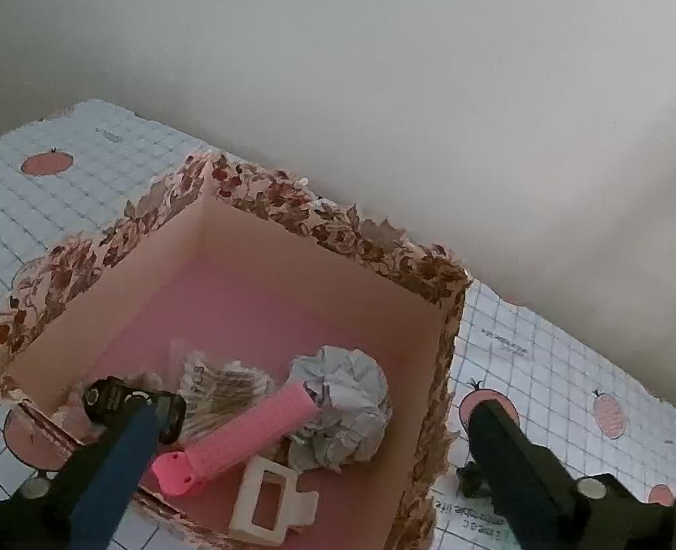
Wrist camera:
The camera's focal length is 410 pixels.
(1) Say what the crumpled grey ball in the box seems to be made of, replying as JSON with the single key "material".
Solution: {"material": "paper"}
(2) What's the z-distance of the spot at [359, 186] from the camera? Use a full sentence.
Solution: Seen from the camera, the spot at [359, 186] lies at a depth of 56 cm.
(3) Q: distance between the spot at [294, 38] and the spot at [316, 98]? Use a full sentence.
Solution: The 3D distance between the spot at [294, 38] and the spot at [316, 98] comes to 9 cm.
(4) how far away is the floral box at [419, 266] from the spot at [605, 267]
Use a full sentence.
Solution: Between the spot at [605, 267] and the floral box at [419, 266], the distance is 35 cm.
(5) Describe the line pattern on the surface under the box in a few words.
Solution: Dark grid lines on white
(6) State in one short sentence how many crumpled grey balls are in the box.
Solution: There is one crumpled grey ball in the box.
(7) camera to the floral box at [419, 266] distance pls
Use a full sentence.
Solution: The z-distance from the camera to the floral box at [419, 266] is 31 cm.
